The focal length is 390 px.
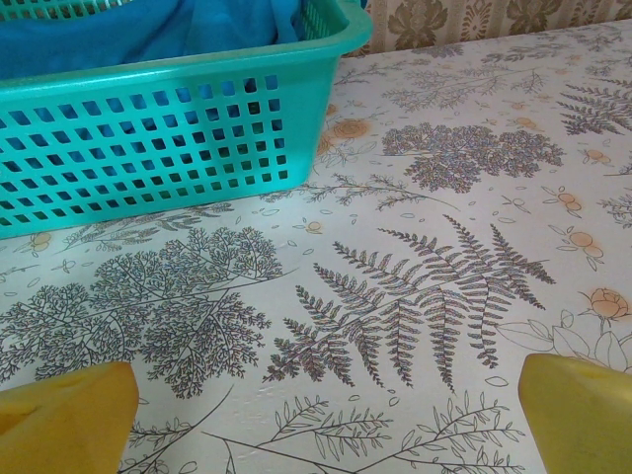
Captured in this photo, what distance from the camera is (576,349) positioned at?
17.6cm

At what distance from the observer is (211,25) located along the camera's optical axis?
0.240m

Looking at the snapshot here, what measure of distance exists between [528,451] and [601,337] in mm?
70

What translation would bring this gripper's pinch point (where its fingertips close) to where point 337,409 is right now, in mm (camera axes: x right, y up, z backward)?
(6, -39, -69)

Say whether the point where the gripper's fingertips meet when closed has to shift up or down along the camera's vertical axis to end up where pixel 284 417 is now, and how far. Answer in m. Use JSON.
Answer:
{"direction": "down", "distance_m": 0.042}

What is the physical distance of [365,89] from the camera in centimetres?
36.5

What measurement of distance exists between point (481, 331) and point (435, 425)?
0.171 ft

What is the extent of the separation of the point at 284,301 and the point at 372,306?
4.6 centimetres

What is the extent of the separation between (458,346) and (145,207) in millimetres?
201

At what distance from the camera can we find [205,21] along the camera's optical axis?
0.242 m

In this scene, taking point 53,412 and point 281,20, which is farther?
point 281,20

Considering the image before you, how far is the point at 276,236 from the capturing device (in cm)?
23.6

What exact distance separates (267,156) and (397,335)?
0.410 feet

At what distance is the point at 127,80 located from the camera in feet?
0.520

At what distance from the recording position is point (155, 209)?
0.249 meters

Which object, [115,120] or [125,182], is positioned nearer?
[115,120]

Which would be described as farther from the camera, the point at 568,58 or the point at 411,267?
the point at 568,58

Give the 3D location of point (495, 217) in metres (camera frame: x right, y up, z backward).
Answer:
(0.109, 0.012, -0.237)

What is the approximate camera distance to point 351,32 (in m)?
0.176

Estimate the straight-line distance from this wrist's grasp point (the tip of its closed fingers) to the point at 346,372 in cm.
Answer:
8.5

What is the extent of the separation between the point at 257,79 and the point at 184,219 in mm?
111

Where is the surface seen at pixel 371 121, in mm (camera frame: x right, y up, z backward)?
(44, 97, -323)

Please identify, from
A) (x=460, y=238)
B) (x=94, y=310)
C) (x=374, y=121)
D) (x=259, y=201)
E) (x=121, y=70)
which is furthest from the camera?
(x=374, y=121)

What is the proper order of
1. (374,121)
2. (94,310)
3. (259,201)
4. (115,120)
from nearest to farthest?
1. (115,120)
2. (94,310)
3. (259,201)
4. (374,121)

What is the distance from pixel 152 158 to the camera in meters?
0.210

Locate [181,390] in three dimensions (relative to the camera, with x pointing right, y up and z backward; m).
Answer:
(-0.062, -0.069, -0.172)

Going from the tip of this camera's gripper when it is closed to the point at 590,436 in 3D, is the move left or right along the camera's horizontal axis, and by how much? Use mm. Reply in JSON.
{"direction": "right", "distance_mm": 48}
